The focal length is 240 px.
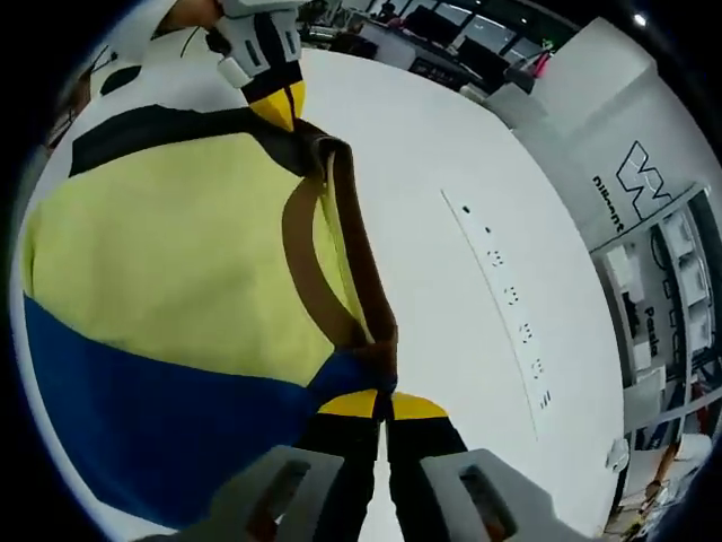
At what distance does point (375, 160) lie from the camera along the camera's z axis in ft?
0.66

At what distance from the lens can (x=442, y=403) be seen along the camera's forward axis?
13.9 cm

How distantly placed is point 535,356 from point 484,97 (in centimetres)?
232.8

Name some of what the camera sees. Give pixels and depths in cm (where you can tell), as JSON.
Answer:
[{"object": "yellow panel", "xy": [169, 248]}, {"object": "neckband", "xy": [327, 260], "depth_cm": 13.9}, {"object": "flat white power strip", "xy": [508, 306], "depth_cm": 20.4}]

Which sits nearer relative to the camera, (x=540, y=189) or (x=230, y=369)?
(x=230, y=369)

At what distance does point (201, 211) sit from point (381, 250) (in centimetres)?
12.2

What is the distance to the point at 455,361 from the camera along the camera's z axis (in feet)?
0.51

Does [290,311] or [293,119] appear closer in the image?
[290,311]

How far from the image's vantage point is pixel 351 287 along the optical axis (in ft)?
0.45

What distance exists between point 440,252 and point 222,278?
0.16 m

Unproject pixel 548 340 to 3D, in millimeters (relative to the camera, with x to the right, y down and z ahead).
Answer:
(206, 69, 222)

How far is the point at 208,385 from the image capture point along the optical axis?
81 millimetres

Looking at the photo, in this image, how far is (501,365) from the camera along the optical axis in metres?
0.17

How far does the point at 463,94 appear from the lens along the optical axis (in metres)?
1.44

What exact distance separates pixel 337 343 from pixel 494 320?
14.1 cm

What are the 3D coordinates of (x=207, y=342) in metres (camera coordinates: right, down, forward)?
(-0.079, 0.028, 0.089)

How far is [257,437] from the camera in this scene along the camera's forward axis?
83 mm
